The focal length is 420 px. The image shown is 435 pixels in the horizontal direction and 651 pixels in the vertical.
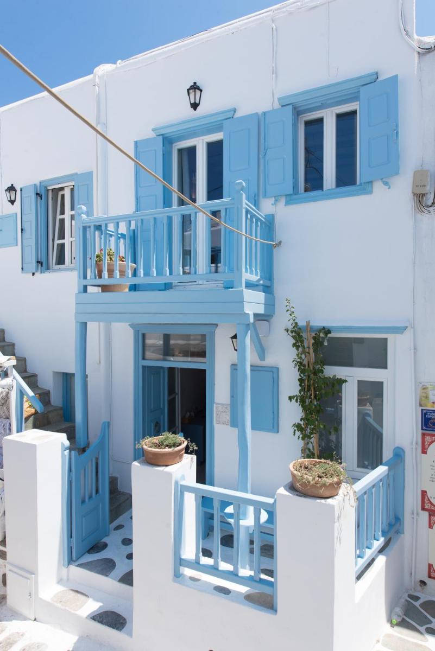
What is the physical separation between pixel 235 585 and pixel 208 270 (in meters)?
2.86

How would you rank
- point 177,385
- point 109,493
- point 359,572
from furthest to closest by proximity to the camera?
1. point 177,385
2. point 109,493
3. point 359,572

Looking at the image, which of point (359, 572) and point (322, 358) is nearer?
point (359, 572)

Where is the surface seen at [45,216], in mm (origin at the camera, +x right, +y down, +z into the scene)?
(-2984, -1897, 7203)

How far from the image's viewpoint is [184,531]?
12.0 feet

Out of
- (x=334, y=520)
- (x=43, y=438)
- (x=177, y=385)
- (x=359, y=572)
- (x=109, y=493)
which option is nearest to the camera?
(x=334, y=520)

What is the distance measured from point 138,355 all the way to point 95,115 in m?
3.83

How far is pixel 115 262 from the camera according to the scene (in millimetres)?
4832

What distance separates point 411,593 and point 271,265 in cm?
394

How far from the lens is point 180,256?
4586 millimetres

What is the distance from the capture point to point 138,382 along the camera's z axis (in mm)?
6145

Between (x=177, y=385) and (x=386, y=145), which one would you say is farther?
(x=177, y=385)

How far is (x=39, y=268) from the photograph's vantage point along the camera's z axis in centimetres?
709

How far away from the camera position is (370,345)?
478 centimetres

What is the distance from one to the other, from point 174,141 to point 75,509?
4.99 meters

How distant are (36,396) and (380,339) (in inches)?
190

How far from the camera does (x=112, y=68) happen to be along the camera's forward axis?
634 centimetres

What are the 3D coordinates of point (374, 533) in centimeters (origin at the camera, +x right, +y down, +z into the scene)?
(152, 201, 402)

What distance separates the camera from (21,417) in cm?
564

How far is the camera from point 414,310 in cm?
450

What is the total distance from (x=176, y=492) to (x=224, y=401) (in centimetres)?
209

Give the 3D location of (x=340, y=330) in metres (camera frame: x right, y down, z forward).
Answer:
(1.43, 0.06, 4.84)
